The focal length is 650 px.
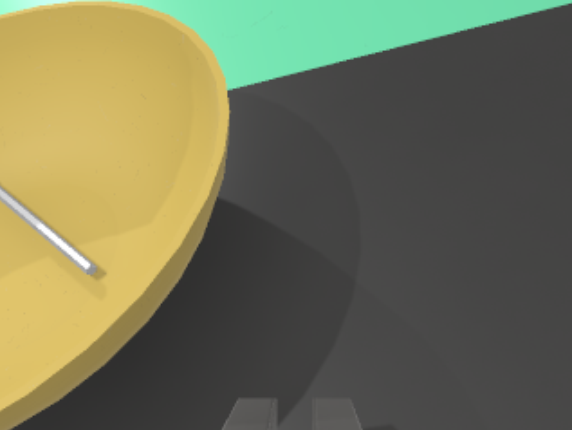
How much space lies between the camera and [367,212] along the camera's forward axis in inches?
8.58

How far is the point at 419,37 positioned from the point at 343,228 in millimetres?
103

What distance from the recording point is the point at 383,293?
19.5 centimetres

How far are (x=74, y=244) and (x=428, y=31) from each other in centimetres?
16.4

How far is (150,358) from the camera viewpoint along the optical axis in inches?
7.94

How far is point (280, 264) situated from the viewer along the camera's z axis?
8.38 inches

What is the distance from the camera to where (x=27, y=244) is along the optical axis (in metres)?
0.246

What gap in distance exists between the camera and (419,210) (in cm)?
21.3

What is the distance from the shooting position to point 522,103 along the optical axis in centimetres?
23.2

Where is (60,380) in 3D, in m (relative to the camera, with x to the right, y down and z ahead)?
(-0.053, 0.039, 0.153)

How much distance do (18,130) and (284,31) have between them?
4.79 inches

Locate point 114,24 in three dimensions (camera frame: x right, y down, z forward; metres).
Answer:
(-0.065, -0.071, 0.260)

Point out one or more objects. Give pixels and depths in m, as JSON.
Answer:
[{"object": "hex key", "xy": [18, 212], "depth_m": 0.252}]

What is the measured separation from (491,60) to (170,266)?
156 mm

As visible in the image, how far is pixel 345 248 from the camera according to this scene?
21.0 centimetres
